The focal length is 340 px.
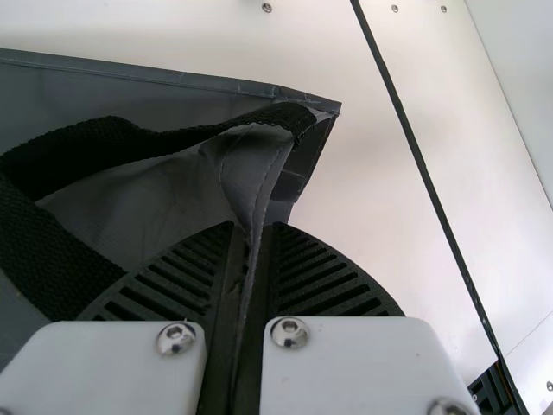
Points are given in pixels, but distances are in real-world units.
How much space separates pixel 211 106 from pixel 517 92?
59.8cm

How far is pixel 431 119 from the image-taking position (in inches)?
21.05

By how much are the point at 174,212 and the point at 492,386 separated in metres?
0.51

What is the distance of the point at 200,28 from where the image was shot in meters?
0.39

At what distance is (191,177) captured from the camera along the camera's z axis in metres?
0.30

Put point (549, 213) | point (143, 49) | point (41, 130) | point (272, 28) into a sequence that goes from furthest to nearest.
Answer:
point (549, 213) > point (272, 28) > point (143, 49) > point (41, 130)

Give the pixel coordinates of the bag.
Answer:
(252, 177)

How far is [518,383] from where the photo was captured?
1.643ft

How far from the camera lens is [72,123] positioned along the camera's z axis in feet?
0.90

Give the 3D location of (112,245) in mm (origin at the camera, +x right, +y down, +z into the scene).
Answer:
(-126, 33, 257)

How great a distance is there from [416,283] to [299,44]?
0.36 metres

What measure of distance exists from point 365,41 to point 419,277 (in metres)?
0.35

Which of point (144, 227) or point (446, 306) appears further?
point (446, 306)

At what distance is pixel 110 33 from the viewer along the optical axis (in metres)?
0.34

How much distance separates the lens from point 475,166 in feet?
1.84

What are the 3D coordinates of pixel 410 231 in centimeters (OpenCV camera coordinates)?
(18.7, 4.0, 46.7)

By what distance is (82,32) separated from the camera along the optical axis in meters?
0.33

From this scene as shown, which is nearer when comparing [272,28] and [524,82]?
[272,28]
